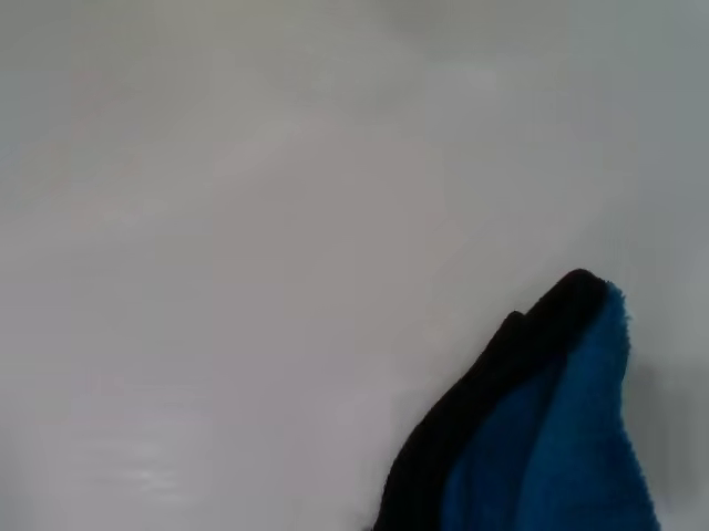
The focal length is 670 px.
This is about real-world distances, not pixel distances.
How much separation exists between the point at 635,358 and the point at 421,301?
0.064 m

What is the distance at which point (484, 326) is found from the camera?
0.651 feet

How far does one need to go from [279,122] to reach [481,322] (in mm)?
89

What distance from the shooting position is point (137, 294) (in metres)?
0.200

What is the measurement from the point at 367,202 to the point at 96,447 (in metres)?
0.105

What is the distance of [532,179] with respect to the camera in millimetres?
209

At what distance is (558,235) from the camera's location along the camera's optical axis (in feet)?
0.672

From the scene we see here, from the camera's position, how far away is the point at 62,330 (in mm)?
197

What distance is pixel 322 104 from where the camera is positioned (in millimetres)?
214

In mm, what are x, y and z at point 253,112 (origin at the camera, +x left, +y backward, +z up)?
(35, -213, 49)

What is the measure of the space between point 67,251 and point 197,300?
0.139 feet

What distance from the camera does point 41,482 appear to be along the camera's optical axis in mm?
187

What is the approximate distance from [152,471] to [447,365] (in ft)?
0.289

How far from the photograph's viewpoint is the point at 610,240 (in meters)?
0.204

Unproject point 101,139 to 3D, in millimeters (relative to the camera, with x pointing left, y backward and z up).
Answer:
(81, -211, 40)

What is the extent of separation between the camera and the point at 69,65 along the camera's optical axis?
0.216 meters

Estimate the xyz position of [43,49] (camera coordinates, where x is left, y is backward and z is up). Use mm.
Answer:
(102, -217, 70)

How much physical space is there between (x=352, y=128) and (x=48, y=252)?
3.93 inches
